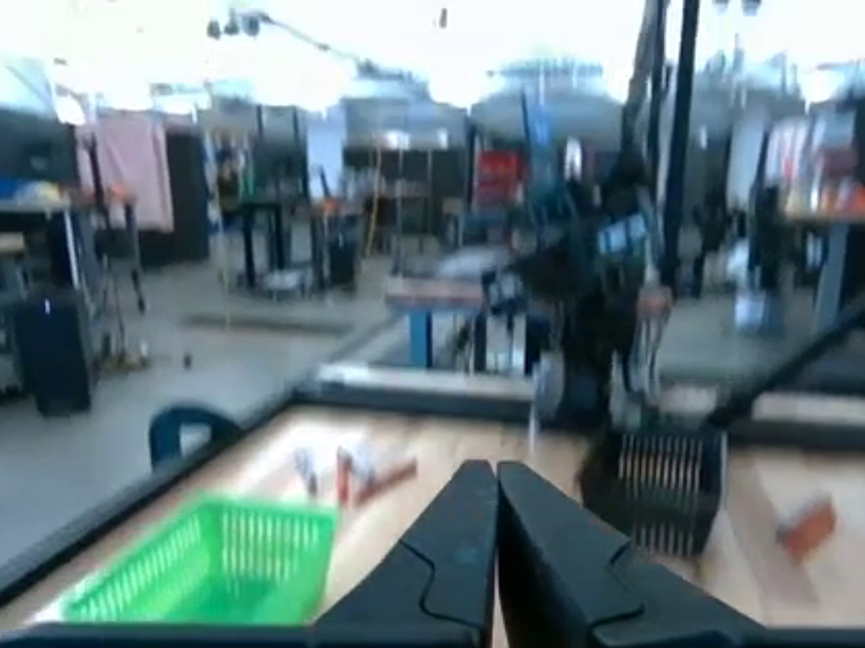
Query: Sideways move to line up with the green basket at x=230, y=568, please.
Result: The lateral shift required before the jaws line up with the green basket at x=230, y=568 is 16.3 cm left.
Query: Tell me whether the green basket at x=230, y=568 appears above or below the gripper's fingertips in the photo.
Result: The green basket at x=230, y=568 appears below the gripper's fingertips in the photo.
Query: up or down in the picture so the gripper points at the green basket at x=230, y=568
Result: To line up on the green basket at x=230, y=568, the camera view shows the gripper should go down.
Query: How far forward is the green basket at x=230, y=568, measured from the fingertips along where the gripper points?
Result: Counting only the direction the gripper points, the green basket at x=230, y=568 is ahead of the jaw tips by 31.5 cm.
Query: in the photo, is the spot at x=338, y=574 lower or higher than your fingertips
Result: In the photo, the spot at x=338, y=574 appears lower than the fingertips.
